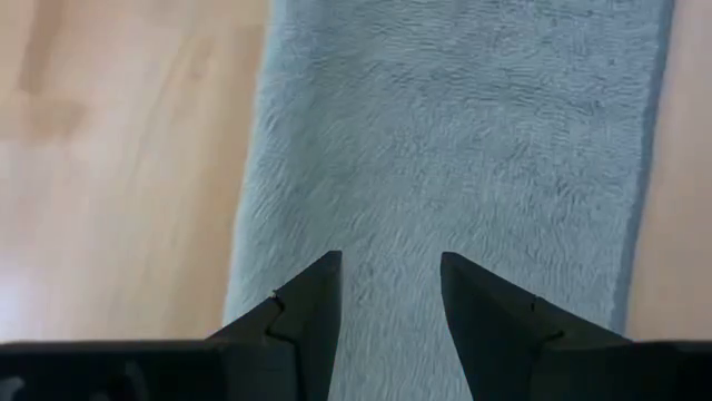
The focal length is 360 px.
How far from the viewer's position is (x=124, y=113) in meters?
0.15

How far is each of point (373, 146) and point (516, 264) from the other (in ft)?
0.24

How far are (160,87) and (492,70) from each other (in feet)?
0.45

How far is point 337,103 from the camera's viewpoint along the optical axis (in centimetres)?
14.5

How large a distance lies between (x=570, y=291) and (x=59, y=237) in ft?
0.68

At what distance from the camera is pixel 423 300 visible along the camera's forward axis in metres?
0.14

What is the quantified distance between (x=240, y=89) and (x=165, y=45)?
39mm

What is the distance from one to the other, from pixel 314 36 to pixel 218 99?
0.05 meters

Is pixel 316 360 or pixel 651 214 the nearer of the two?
pixel 316 360

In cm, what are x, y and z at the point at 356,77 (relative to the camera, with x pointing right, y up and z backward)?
(-0.1, 5.1, -14.5)

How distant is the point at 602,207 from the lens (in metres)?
0.14

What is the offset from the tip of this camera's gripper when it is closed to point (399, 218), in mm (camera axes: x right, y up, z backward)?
(6, 13, -32)

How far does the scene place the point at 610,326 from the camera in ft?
0.45

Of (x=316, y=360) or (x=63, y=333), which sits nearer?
(x=316, y=360)

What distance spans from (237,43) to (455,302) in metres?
0.13

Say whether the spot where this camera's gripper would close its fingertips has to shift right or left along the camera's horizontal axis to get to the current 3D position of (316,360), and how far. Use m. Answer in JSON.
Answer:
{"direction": "left", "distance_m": 0.019}

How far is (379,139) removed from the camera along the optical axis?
143 millimetres

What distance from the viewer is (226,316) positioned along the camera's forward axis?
5.67 inches

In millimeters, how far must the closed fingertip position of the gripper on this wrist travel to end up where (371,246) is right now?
33

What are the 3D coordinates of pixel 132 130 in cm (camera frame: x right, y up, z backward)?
(-9.5, 3.1, -14.9)

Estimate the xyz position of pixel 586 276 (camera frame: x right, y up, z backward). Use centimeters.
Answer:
(8.7, -2.8, -13.7)

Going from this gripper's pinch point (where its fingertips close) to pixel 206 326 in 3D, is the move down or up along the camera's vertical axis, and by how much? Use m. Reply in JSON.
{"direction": "down", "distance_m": 0.030}

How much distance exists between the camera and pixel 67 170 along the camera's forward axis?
0.15 m

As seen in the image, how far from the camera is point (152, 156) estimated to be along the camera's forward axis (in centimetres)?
14.8
